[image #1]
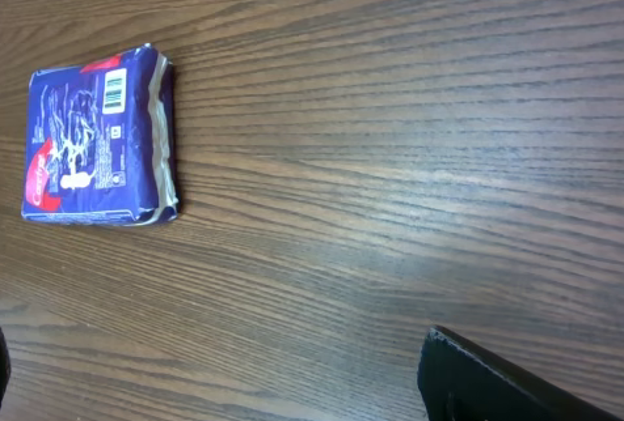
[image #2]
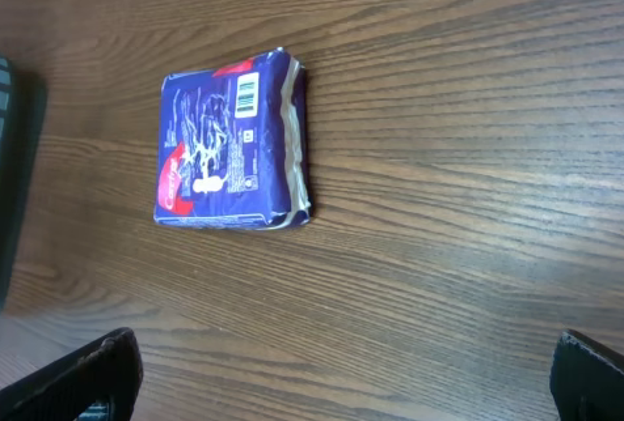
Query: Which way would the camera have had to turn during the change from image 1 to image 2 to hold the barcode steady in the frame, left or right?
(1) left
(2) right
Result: (2) right
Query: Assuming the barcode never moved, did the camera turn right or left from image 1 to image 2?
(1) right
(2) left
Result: (2) left
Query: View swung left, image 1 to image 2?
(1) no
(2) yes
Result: (2) yes
